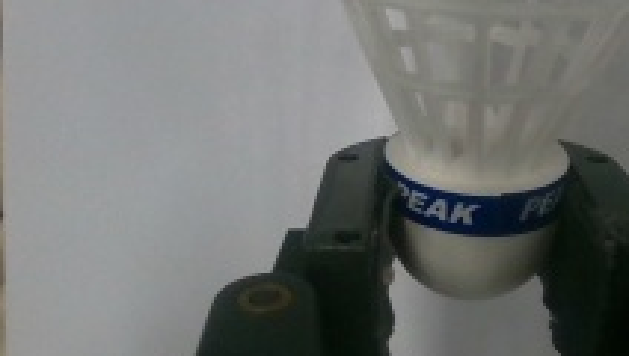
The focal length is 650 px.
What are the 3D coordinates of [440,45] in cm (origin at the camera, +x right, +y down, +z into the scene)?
(1.2, -1.2, 5.9)

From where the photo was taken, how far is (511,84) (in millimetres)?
60

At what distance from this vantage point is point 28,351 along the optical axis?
18.2 cm

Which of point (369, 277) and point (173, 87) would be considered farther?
point (173, 87)

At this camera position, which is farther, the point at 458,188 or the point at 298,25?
the point at 298,25

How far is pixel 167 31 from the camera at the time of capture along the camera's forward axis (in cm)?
17.4

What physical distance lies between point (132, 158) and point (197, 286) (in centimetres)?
3.8

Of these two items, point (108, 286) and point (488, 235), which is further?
point (108, 286)

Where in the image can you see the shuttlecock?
(485, 31)

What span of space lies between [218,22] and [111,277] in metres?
0.073

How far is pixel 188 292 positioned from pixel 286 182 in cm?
3.9

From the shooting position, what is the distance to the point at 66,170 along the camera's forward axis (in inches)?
7.02

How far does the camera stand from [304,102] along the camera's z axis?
0.172 meters

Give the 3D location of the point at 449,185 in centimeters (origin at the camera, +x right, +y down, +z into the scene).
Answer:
(1.5, 0.1, 7.0)

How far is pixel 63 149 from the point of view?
0.178 meters

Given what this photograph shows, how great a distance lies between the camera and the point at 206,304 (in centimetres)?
17.7

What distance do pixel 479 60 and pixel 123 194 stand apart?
0.446ft

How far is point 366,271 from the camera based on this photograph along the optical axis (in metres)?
0.067
